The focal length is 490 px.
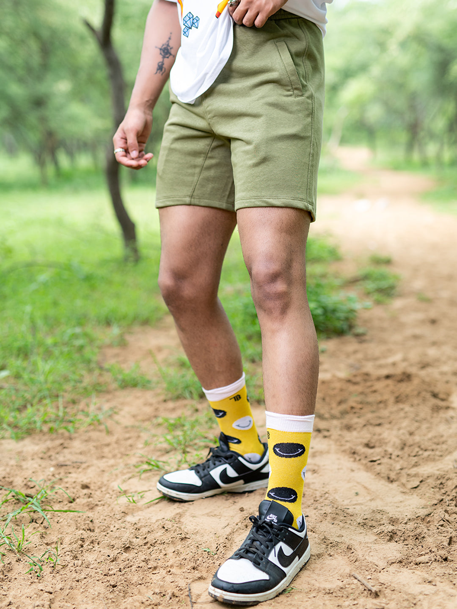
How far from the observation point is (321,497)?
1618 millimetres

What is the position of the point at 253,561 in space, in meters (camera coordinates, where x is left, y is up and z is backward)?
(-0.06, -0.64, -1.21)

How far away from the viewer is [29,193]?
584 inches

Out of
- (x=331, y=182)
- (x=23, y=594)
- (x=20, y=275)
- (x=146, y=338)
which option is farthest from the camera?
(x=331, y=182)

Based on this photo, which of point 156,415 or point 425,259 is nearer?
point 156,415

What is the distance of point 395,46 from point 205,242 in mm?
17721

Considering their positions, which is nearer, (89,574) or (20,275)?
(89,574)

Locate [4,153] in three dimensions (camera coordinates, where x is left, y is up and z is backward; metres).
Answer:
(17.62, 11.90, -38.34)

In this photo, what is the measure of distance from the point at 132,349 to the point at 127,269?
1.96 metres

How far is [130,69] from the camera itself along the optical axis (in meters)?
17.0

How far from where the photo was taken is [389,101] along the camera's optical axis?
2920 centimetres

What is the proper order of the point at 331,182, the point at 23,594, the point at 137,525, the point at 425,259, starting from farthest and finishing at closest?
the point at 331,182
the point at 425,259
the point at 137,525
the point at 23,594

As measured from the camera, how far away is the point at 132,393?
100 inches

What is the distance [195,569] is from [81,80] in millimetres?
21222

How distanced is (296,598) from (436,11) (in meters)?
17.1

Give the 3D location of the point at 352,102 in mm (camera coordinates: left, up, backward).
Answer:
(-7072, 11482, -27766)

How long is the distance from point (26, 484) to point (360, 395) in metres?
1.54

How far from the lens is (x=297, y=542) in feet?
4.12

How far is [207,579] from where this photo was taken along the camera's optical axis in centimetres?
126

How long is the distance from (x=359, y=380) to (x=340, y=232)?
17.2ft

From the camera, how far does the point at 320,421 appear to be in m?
2.19

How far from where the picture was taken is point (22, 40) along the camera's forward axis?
15234 mm

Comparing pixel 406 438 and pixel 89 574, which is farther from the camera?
pixel 406 438
